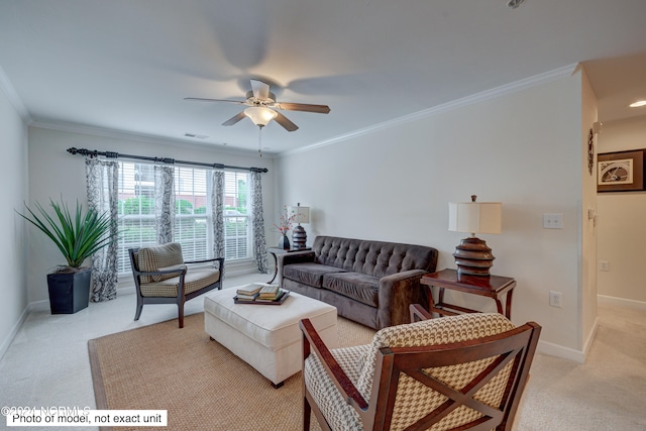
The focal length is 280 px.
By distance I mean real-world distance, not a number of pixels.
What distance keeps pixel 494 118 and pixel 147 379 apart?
3807 millimetres

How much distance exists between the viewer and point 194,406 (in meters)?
1.83

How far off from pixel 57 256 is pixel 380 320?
4272 millimetres

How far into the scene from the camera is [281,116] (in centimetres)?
265

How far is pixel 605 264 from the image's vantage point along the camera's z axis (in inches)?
146

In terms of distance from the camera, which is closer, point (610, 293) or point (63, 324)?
point (63, 324)

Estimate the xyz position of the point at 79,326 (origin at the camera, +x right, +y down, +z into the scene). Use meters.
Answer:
(-2.68, 1.22, 3.07)

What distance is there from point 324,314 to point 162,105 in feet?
9.26

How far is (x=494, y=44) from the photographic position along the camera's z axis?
2.00m

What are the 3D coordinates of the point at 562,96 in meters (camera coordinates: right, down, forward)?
(2.04, -1.02, 2.39)

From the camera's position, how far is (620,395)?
1.94m

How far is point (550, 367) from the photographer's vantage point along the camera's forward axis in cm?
227

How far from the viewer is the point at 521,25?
1.79m

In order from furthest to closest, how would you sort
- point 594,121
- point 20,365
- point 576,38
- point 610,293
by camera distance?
point 610,293 > point 594,121 > point 20,365 > point 576,38

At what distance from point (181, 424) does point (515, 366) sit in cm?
183

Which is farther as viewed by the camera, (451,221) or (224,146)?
(224,146)

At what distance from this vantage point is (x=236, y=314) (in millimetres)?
2309

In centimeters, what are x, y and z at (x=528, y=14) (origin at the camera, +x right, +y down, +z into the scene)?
(123, -121, 168)

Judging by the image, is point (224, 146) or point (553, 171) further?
point (224, 146)

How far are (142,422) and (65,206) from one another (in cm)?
350

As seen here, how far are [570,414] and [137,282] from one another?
394cm

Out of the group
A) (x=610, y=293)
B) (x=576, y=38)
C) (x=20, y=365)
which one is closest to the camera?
(x=576, y=38)

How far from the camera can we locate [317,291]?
3.56 metres
